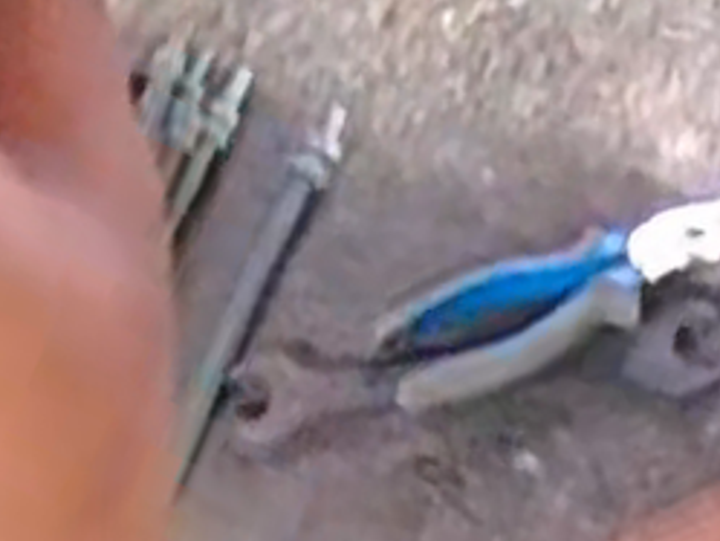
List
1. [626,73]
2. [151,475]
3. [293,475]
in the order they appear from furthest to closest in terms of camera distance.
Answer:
[626,73] > [293,475] > [151,475]

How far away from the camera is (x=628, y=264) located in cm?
78.8

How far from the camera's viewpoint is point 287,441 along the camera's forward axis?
0.775m

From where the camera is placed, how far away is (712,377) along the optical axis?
2.567 feet

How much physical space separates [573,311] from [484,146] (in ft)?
0.337

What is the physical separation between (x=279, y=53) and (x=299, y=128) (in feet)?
0.175

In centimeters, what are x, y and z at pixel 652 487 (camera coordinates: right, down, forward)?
(12.1, 9.0, 76.6)

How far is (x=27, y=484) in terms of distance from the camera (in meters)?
0.192

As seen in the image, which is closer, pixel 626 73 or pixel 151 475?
pixel 151 475

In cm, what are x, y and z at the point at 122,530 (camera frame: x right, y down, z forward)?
(-2.6, 2.8, 20.2)

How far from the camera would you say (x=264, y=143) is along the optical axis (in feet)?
2.733

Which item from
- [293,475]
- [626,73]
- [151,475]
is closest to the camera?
[151,475]

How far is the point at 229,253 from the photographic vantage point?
80.4 cm

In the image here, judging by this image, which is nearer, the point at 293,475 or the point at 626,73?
the point at 293,475

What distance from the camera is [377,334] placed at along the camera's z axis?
31.21 inches

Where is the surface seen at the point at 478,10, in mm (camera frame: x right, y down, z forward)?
(57, -126, 882)

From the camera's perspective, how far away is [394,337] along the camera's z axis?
0.792m

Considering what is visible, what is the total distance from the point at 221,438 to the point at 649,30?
28.7cm

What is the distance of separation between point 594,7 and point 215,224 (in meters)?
0.217

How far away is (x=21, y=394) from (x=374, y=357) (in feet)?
1.966

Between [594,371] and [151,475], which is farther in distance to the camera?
[594,371]

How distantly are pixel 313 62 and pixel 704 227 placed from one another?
202 mm

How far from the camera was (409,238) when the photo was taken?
81.4 cm
